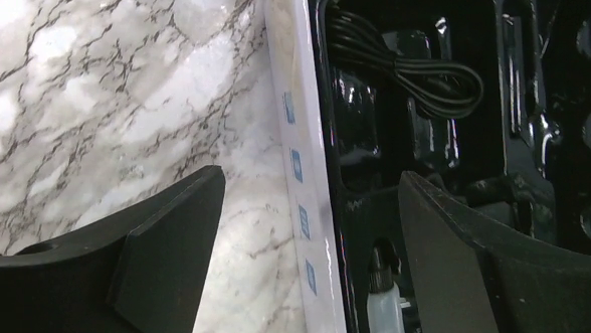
**Question:** Would the black moulded tray at x=550, y=149 be on the right or left hand side of a person facing the camera head-on?
**Answer:** left

**Question:** To slide the black moulded tray at x=550, y=149 away from the centre of the photo, which side of it should you push on, right or left?
**Answer:** left

